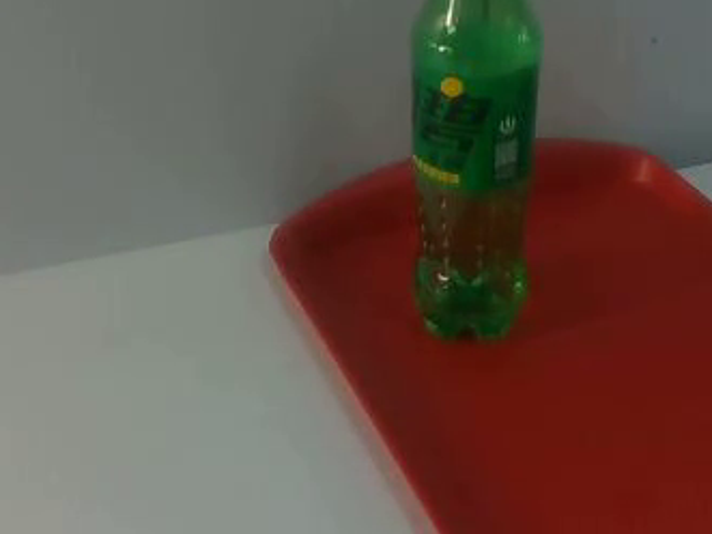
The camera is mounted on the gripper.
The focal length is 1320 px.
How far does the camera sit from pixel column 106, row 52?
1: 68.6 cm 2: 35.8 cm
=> 1
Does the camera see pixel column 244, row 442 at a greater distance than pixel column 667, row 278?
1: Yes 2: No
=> 2
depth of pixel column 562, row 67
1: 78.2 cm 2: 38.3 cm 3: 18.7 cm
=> 1
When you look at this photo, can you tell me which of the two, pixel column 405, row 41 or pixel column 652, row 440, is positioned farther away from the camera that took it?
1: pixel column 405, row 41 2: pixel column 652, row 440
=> 1
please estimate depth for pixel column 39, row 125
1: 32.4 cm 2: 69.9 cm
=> 2
